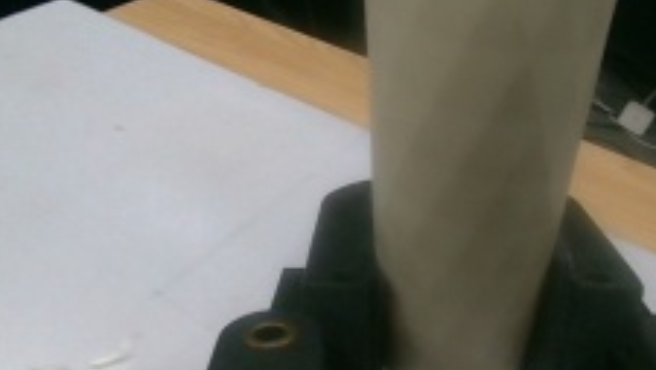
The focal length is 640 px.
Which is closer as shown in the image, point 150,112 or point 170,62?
point 150,112

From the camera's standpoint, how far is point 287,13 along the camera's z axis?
56.71 inches

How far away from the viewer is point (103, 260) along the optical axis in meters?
0.283

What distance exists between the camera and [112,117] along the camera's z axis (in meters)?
0.370

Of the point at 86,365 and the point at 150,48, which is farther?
the point at 150,48

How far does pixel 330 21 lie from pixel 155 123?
46.23 inches

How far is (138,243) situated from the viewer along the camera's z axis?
0.291 metres

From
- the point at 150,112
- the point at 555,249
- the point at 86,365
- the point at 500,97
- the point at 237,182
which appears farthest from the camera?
the point at 150,112

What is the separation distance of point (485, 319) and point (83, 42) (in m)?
0.418

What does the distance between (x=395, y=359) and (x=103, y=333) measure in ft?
0.625

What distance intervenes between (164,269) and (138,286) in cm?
1.3

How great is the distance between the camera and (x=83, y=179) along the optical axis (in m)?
0.327

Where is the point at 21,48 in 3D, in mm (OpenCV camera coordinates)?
(-196, -88, 434)

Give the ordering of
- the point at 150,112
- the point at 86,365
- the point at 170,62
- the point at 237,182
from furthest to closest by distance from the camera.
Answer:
the point at 170,62 > the point at 150,112 > the point at 237,182 > the point at 86,365

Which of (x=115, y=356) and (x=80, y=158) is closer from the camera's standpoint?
(x=115, y=356)

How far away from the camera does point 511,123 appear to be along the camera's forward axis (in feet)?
0.203

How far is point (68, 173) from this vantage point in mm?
331

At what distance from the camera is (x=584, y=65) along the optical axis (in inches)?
2.39

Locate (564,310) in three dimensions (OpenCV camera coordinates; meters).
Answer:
(0.029, 0.016, 0.075)

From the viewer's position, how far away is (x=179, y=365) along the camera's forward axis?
0.785 ft

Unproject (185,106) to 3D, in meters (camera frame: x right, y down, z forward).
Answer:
(-0.081, -0.045, 0.380)

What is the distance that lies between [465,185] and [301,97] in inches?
14.32

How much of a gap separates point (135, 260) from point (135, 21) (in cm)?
28.3
